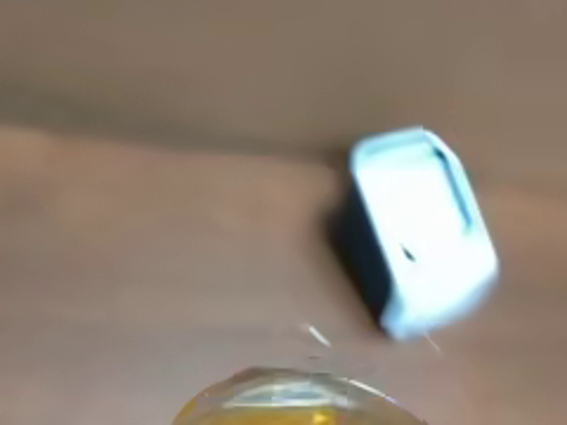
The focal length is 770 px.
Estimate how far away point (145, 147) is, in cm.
61.4
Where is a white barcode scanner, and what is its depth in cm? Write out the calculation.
Location: (416, 253)
Endpoints: (342, 256), (476, 203)
Span in pixels = sqrt((476 - 342)^2 + (256 - 203)^2) = 144 px
Real span: about 10.8 cm
Depth = focal length * real span / span in pixels = 770 * 10.8 / 144 = 57.8 cm
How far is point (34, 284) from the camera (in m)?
0.527
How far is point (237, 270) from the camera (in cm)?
57.7
